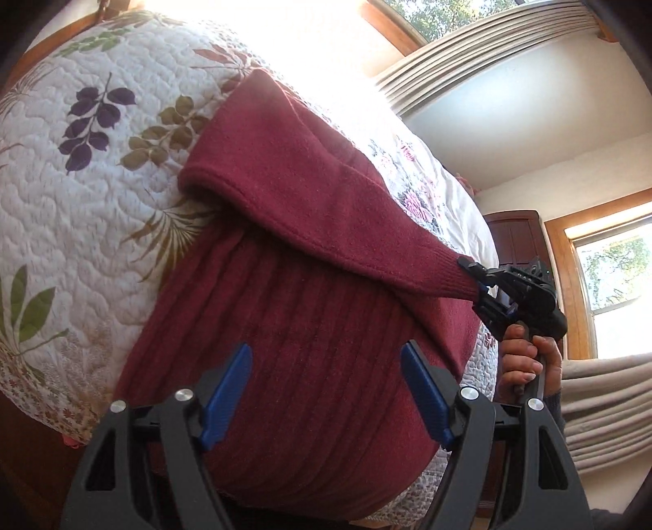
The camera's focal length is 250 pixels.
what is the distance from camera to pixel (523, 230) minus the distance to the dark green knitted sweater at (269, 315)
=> not in frame
